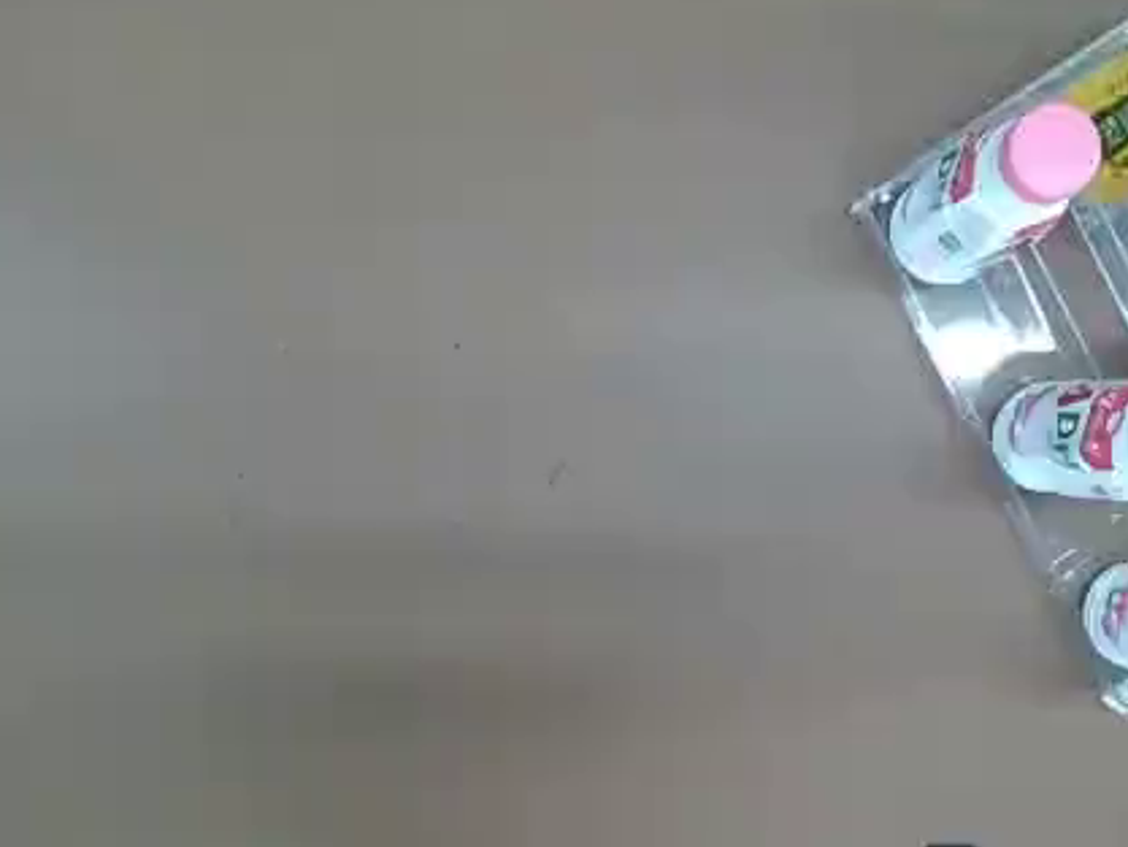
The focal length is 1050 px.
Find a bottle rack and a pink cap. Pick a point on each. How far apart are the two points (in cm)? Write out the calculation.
Bottle rack: pixel (1086, 296), depth ≈ 63.1 cm
Pink cap: pixel (1048, 161), depth ≈ 43.7 cm
Offset in the image plane ≈ 9.3 cm
Depth offset = 63.1 − 43.7 = 19.4 cm
Straight-line distance = √(offset in the image plane² + depth offset²) = √(9.3² + 19.4²) = 21.5 cm
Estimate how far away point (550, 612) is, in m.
0.65
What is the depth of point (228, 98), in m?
0.62
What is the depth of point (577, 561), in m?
0.64
